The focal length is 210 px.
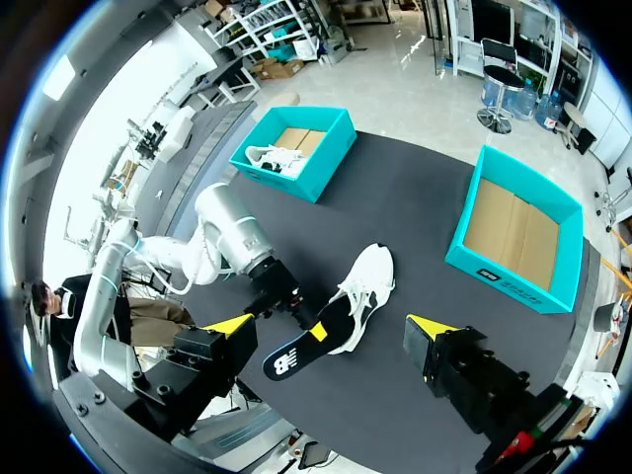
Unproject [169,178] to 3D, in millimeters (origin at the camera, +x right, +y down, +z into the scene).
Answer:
(-1299, -519, 1226)

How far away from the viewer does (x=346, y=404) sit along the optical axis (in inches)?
17.44

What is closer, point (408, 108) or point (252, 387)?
point (252, 387)

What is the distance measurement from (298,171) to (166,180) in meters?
1.427

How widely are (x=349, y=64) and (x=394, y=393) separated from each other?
11.306 ft

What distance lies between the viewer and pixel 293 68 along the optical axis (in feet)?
7.976

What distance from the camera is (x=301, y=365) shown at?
349 millimetres

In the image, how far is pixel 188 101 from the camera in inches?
104.23

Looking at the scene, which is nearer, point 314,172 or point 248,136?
point 314,172

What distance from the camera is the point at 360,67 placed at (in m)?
2.061

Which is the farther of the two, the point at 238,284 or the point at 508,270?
the point at 238,284

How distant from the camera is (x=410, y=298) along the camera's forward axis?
0.479 m

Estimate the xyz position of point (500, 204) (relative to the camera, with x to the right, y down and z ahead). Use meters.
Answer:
(0.487, -0.110, 0.448)

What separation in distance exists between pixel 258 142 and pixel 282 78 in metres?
3.025

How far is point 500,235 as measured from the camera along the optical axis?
43.0 centimetres

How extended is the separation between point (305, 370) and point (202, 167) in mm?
1230

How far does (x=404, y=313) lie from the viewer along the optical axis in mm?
474
